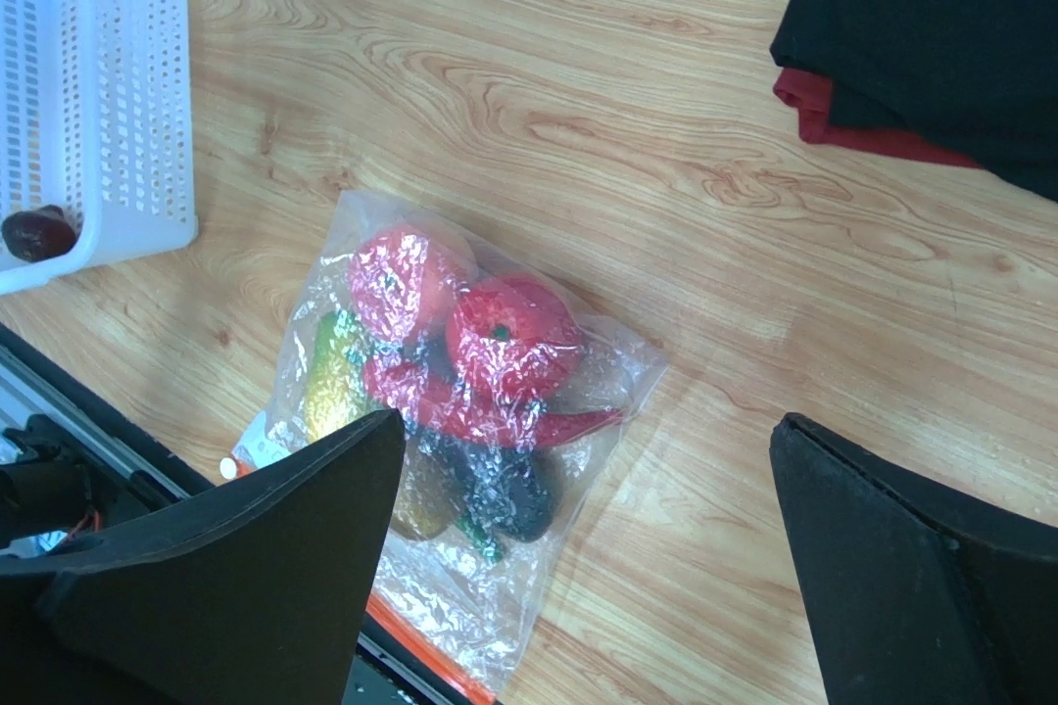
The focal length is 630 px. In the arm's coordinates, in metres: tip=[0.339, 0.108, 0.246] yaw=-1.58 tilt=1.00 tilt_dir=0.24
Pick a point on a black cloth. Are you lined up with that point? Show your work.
Black cloth: pixel (1057, 86)
Spot straight below the gripper: (729, 405)
Error right in the image ≈ 0.152 m
Error up in the image ≈ 0.140 m
Image right, in the arm's axes = (cos(yaw), sin(yaw)) = (cos(-1.58), sin(-1.58)) = (-0.009, -1.000)
Image up, in the arm's axes = (-sin(yaw), cos(yaw)) = (1.000, -0.009)
Move = error right × image right + error up × image up = 0.152 × (-0.009, -1.000) + 0.140 × (1.000, -0.009) = (0.139, -0.153) m
New position = tip + move = (0.339, 0.108) + (0.139, -0.153) = (0.478, -0.045) m
Length of the move = √(0.139² + (-0.153)²) = 0.207 m
Lined up (within 0.02 m)? 0.207 ≥ 0.02, so no
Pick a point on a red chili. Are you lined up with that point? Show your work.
Red chili: pixel (460, 414)
Spot straight below the gripper: (729, 405)
Error right in the image ≈ -0.140 m
Error up in the image ≈ -0.004 m
Image right, in the arm's axes = (cos(yaw), sin(yaw)) = (cos(-1.58), sin(-1.58)) = (-0.009, -1.000)
Image up, in the arm's axes = (-sin(yaw), cos(yaw)) = (1.000, -0.009)
Move = error right × image right + error up × image up = -0.140 × (-0.009, -1.000) + (-0.004) × (1.000, -0.009) = (-0.003, 0.140) m
New position = tip + move = (0.339, 0.108) + (-0.003, 0.140) = (0.336, 0.248) m
Length of the move = √((-0.003)² + 0.140²) = 0.140 m
Lined up (within 0.02 m)? 0.140 ≥ 0.02, so no
